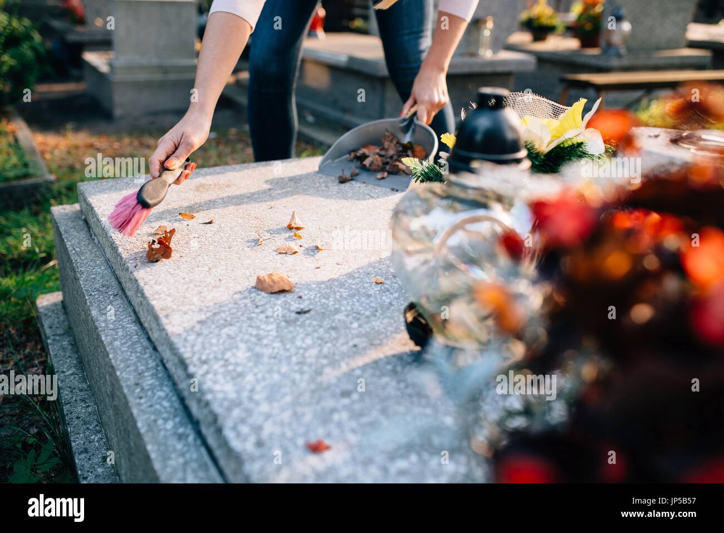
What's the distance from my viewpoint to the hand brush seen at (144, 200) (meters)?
1.425 m.
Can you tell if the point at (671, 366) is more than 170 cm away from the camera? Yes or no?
No.
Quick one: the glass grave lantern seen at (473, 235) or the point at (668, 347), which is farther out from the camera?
The glass grave lantern seen at (473, 235).
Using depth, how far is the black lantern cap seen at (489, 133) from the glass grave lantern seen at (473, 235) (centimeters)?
12.6 cm.
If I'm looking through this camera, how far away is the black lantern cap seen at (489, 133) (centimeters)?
107.9 cm.
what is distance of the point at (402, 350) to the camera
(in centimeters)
119.8 cm.
